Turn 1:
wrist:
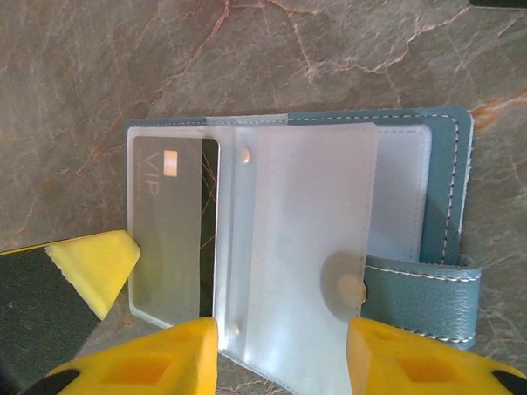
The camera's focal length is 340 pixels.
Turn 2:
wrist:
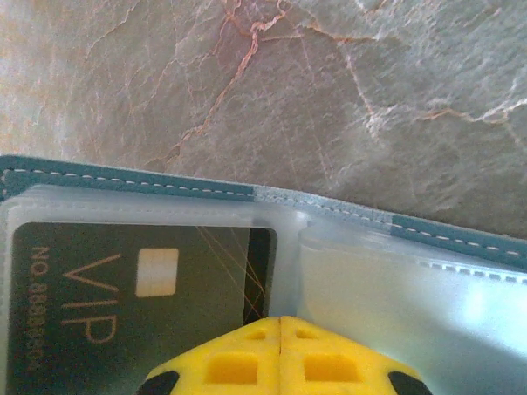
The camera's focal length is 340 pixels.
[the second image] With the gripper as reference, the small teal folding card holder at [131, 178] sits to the left.
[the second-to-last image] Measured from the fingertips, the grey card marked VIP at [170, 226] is 8.0 cm away.
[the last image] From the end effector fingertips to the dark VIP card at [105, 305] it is 4.7 cm.
